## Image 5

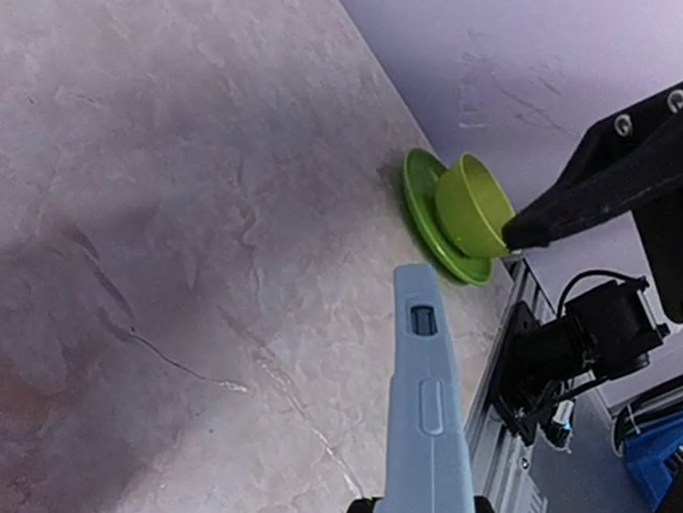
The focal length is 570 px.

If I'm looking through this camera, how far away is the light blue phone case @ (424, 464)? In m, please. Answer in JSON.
{"answer_m": 0.076}
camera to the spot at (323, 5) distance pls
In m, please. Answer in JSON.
{"answer_m": 0.592}
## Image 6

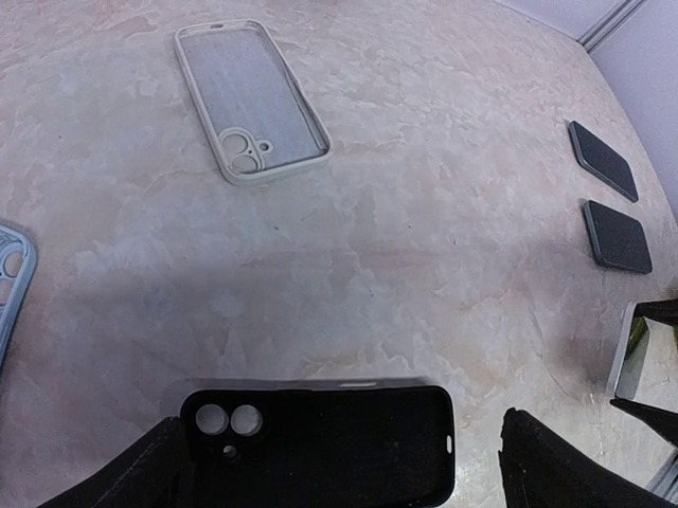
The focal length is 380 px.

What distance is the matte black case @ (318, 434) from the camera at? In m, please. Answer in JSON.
{"answer_m": 0.181}
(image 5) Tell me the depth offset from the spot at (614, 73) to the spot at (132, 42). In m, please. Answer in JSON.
{"answer_m": -0.295}
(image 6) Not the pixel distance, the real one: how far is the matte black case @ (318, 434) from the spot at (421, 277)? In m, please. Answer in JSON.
{"answer_m": 0.117}
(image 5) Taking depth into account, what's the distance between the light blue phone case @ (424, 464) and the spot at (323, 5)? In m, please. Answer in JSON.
{"answer_m": 0.601}
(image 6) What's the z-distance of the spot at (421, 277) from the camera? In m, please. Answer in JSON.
{"answer_m": 0.239}
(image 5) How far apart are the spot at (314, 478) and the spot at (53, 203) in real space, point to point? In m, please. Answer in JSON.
{"answer_m": 0.182}
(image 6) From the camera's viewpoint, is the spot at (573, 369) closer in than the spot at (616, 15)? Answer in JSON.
{"answer": true}
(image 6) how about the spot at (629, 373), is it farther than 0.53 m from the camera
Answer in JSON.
{"answer": false}
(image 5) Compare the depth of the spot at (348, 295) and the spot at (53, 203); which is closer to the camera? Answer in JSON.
{"answer": "spot at (53, 203)"}
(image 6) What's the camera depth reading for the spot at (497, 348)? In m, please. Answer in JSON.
{"answer_m": 0.241}
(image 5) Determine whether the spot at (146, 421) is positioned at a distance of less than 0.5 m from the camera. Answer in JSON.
{"answer": true}
